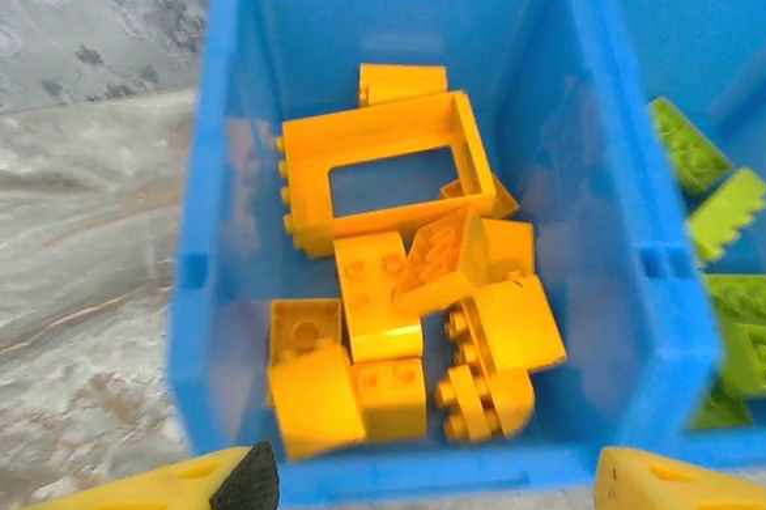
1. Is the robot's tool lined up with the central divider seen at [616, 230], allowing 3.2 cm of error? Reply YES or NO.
NO.
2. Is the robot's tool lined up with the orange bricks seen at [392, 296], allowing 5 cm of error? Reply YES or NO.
YES.
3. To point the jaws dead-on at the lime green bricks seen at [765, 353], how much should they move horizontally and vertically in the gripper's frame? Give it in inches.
6.3 in to the right / 2.5 in down.
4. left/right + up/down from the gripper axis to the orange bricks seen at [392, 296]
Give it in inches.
0.6 in to the left / 1.1 in down.
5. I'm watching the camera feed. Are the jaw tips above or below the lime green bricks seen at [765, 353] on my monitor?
Below.
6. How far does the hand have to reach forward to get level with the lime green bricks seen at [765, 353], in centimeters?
13.9 cm.
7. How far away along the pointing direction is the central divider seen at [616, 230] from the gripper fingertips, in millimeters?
100 mm.
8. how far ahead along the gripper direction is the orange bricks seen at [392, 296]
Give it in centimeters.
12.8 cm.
